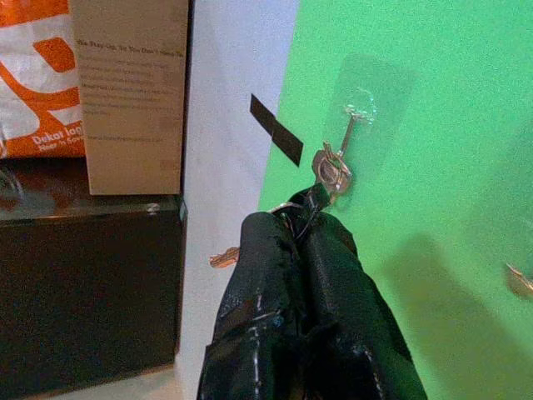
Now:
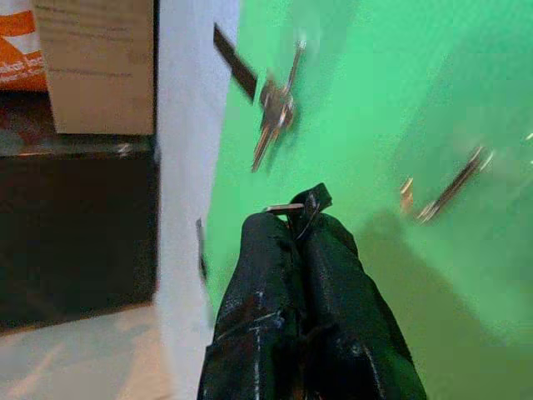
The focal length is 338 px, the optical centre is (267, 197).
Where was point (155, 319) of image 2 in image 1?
[175, 384]
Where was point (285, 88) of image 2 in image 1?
[338, 154]
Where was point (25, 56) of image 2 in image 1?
[65, 126]
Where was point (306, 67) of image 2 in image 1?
[360, 135]
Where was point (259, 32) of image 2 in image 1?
[304, 103]
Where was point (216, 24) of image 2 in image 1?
[252, 96]
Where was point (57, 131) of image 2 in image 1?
[91, 193]
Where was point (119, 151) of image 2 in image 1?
[148, 210]
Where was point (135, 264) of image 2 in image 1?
[156, 325]
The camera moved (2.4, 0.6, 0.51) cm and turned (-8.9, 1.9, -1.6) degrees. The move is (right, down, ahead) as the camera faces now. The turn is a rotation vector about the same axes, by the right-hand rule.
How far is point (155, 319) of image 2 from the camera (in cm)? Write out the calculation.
In image 1: (175, 384)
Lens distortion: small
Corrected for the turn = (175, 384) rotated by (8.9, -1.9, 1.6) degrees = (165, 319)
Parallax in x = 165 - 155 = 10 px
Pixels from centre = 165 - 267 = -102 px
Depth = (focal length * move right - pixels from centre * move ahead) / parallax = (338 * 2.4 - (-102) * 0.51) / 10 = (811.2 - (-52.02)) / 10 = 863.22 / 10 = 86.3 cm
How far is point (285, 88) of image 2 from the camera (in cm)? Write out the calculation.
In image 1: (338, 154)
Lens distortion: small
Corrected for the turn = (338, 154) rotated by (8.9, -1.9, 1.6) degrees = (330, 102)
Parallax in x = 330 - 285 = 45 px
Pixels from centre = 330 - 267 = 63 px
Depth = (focal length * move right - pixels from centre * move ahead) / parallax = (338 * 2.4 - 63 * 0.51) / 45 = (811.2 - 32.13) / 45 = 779.07 / 45 = 17.3 cm
